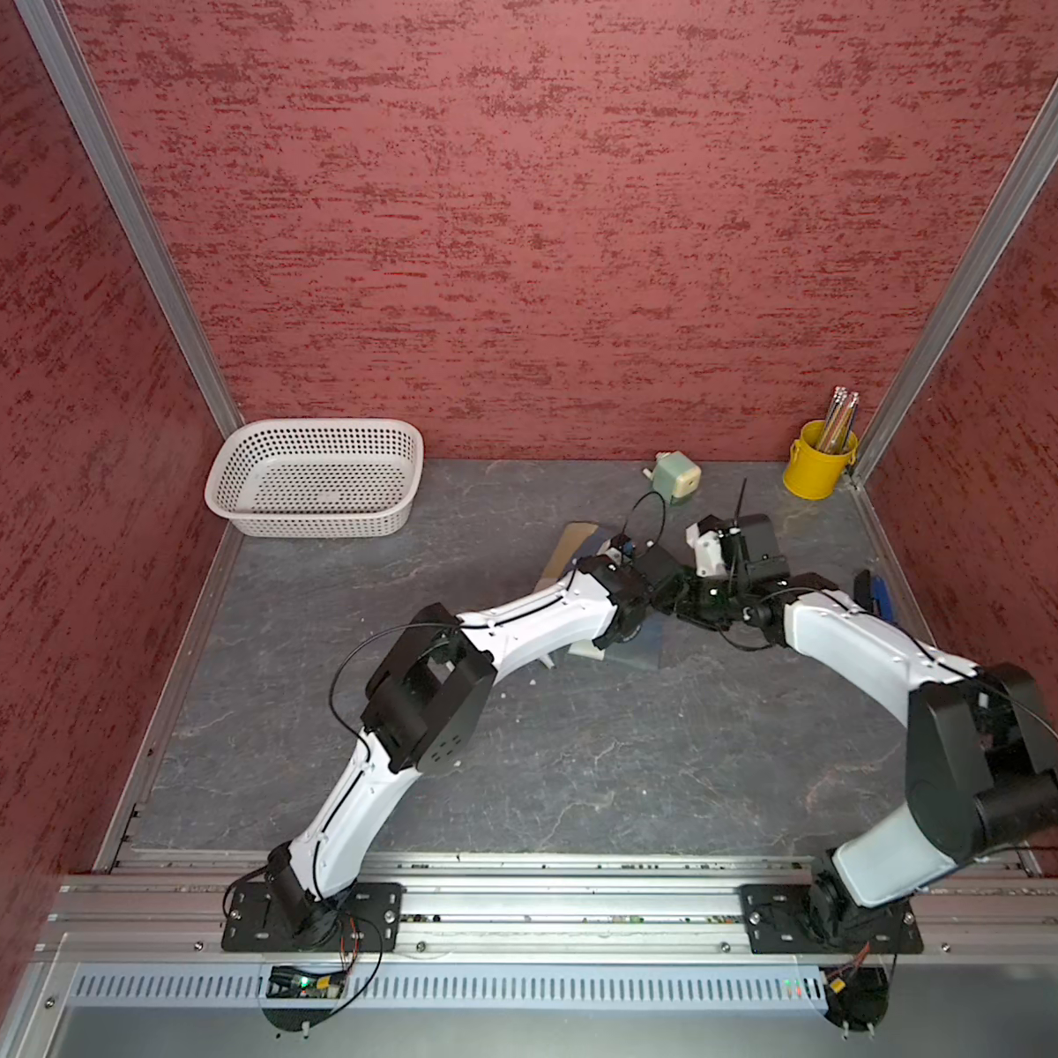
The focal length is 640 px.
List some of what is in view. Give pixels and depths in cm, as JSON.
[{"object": "white perforated plastic basket", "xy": [348, 474], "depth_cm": 121.1}, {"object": "green pencil sharpener", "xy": [674, 477], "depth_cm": 112.6}]
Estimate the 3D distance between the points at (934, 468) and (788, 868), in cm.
67.6
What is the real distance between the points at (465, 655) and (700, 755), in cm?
47.5
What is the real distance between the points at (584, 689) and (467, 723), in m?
0.413
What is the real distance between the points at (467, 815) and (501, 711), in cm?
15.1
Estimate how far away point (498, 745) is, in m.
0.891
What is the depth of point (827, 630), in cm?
60.5
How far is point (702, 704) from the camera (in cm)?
93.3
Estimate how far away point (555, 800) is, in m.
0.845
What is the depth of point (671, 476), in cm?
112.9
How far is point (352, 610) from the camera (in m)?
1.028
